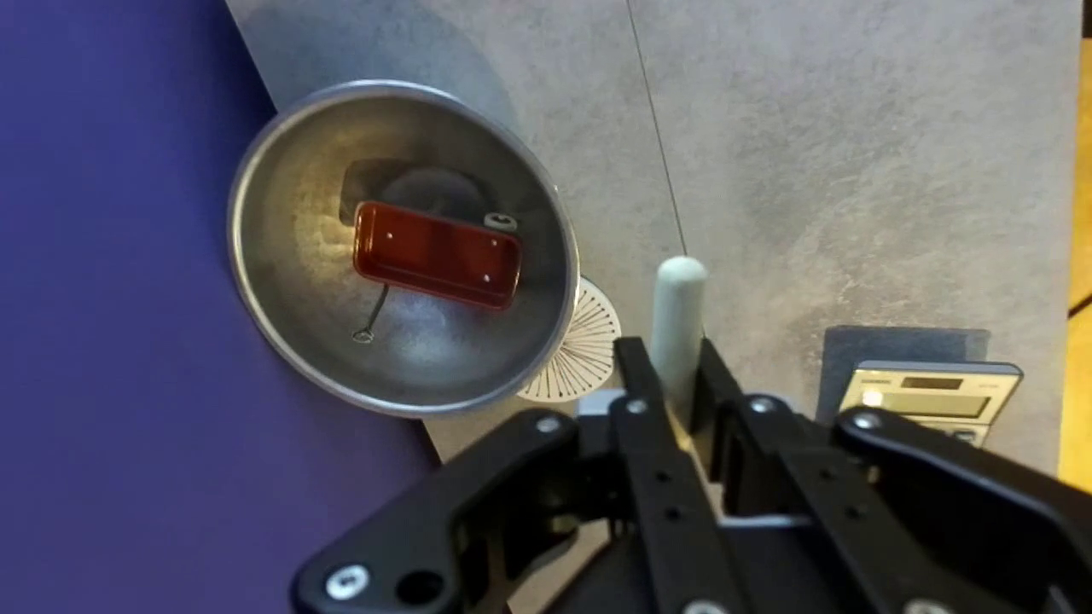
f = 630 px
Would you mind estimating how wide the bowl is, in inches? Close to 7.6in.
